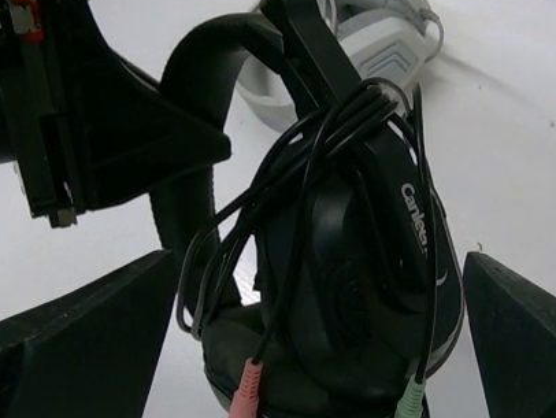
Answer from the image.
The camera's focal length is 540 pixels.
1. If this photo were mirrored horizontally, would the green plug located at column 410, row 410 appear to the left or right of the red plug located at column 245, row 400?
Left.
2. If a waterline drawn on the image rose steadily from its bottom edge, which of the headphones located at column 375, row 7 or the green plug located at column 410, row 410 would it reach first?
The green plug.
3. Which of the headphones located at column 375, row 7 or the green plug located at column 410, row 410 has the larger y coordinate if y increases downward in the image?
The green plug.
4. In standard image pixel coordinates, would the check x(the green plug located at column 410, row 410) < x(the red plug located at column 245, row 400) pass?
No.
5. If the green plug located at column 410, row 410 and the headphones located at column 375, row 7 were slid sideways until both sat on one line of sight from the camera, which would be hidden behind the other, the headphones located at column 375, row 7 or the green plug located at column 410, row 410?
The headphones.
